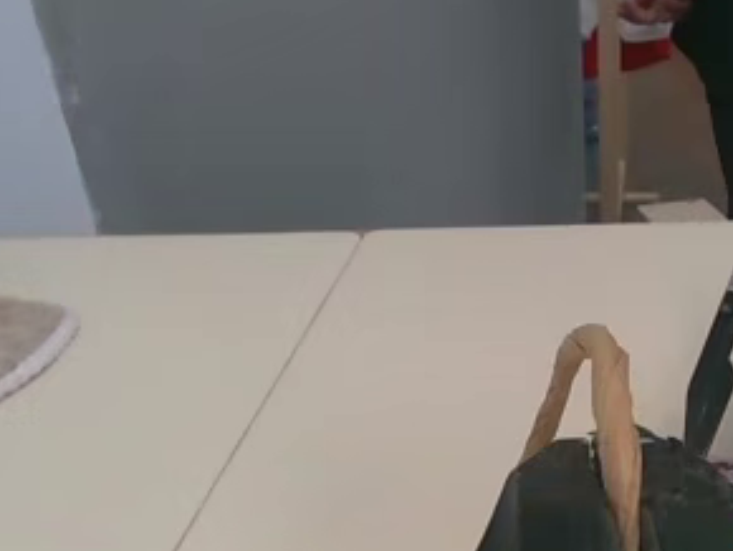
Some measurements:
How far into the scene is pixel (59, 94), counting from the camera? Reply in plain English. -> The distance between the lens and pixel (59, 94) is 39.0 inches.
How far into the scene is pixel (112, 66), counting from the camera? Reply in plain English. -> The distance between the lens and pixel (112, 66) is 38.7 inches.
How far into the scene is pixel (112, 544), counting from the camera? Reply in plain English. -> The distance between the lens and pixel (112, 544) is 16.6 inches.
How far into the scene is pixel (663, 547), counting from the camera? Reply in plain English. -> The distance between the lens and pixel (663, 547) is 2.6 inches.
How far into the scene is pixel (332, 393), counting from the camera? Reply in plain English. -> The distance between the lens and pixel (332, 393) is 20.1 inches.
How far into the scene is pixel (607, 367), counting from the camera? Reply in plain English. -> The distance between the lens and pixel (607, 367) is 3.4 inches.
